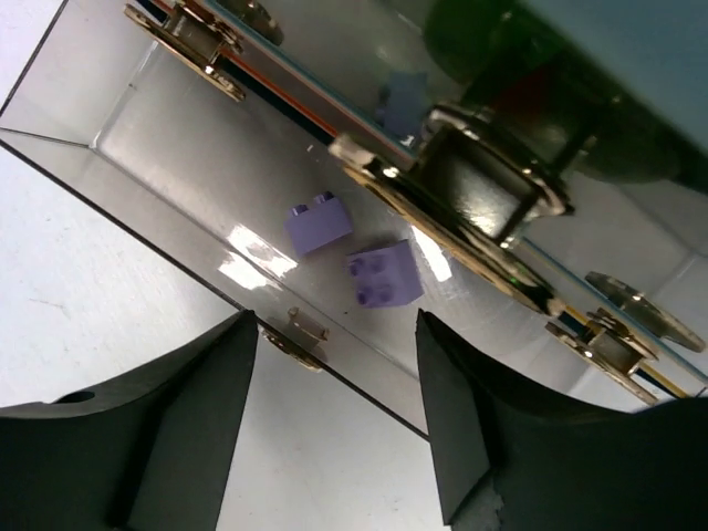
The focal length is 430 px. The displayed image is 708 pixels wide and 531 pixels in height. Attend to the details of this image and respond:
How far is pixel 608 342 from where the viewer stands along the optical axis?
0.136 meters

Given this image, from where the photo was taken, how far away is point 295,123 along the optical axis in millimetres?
250

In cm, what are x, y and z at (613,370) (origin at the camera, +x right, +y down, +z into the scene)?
(8.3, 3.1, 13.7)

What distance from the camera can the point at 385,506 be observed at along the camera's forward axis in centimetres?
28.5

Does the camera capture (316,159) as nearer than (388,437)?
Yes

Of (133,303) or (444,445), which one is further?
(133,303)

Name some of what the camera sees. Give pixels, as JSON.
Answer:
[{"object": "clear drawer", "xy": [145, 123]}]

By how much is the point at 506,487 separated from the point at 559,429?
23mm

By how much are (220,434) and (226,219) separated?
0.173 meters

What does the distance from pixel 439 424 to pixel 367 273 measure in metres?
0.139

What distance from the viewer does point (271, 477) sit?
283 millimetres

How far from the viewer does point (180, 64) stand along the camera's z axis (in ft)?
0.808

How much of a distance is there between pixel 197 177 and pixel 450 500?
8.79 inches

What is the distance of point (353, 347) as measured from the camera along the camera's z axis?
26.9 centimetres

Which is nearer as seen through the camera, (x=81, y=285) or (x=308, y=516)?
(x=81, y=285)

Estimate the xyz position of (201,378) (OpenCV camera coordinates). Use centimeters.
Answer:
(-3.3, 2.3, 9.3)

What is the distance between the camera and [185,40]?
144mm

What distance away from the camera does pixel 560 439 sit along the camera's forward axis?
0.154 ft
